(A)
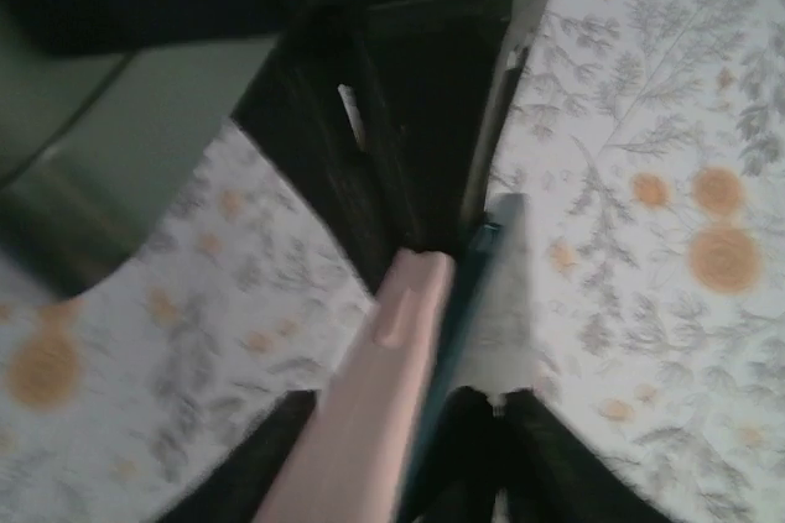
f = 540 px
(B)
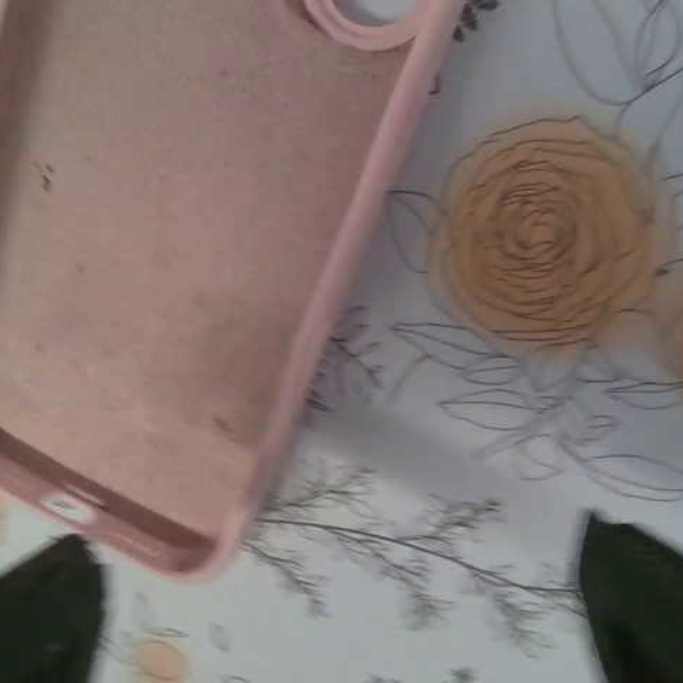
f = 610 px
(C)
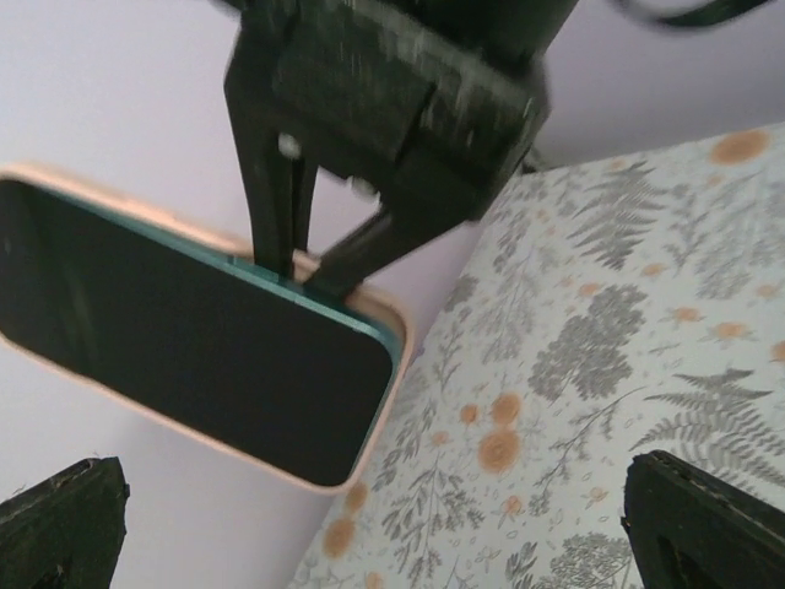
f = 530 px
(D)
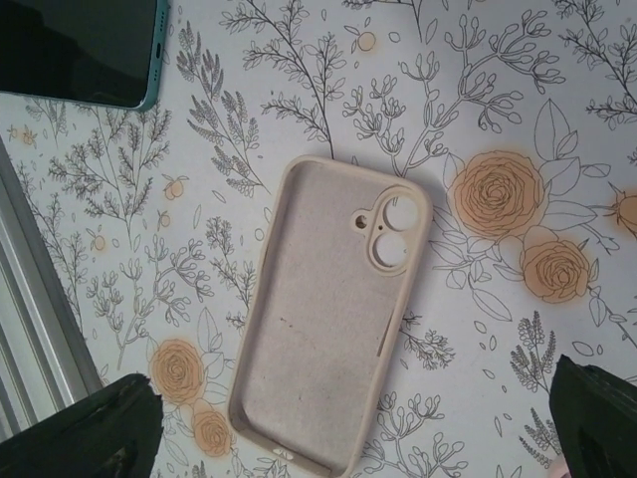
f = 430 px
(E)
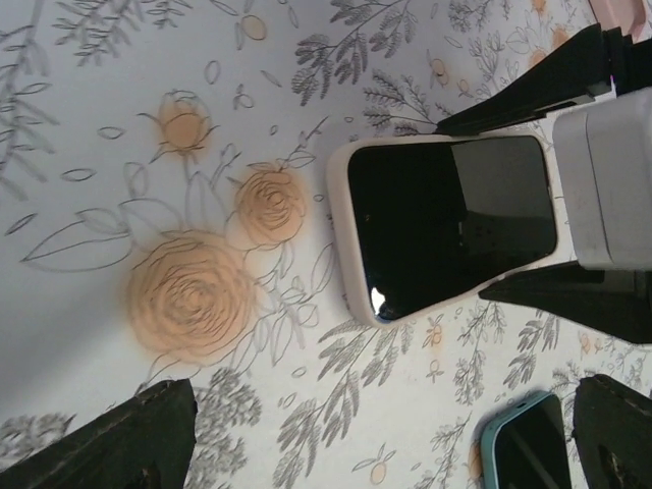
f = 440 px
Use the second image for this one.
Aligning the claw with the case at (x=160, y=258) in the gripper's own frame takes 0.039 metres left and 0.035 metres up.
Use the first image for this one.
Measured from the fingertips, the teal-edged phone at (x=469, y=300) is 0.026 metres away.
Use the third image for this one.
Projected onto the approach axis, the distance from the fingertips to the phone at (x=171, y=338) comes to 0.079 metres.
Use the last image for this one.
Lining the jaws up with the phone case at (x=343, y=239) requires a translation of 0.015 metres left and 0.001 metres up.
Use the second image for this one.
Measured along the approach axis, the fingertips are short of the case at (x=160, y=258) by 0.045 metres.
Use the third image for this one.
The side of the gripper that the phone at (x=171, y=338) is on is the left.
